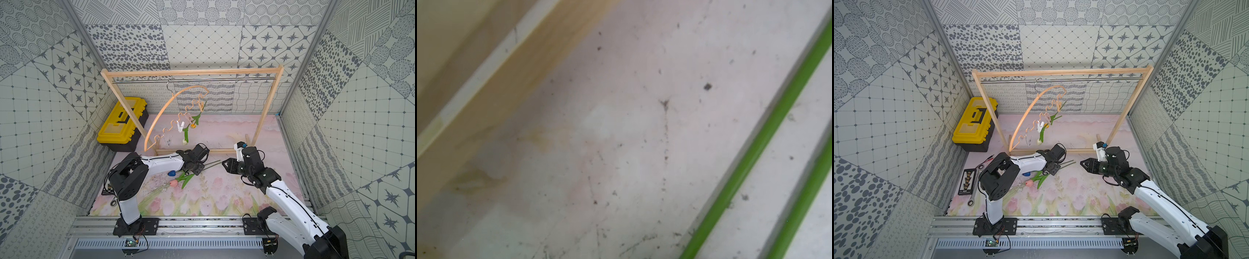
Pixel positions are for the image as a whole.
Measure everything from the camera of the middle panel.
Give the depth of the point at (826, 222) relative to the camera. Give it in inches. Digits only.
3.1
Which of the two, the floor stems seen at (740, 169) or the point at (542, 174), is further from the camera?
point at (542, 174)
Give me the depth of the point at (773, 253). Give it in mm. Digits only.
82
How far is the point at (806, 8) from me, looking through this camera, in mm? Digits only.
82
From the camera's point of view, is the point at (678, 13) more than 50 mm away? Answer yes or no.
Yes
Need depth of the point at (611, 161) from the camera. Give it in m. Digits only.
0.100
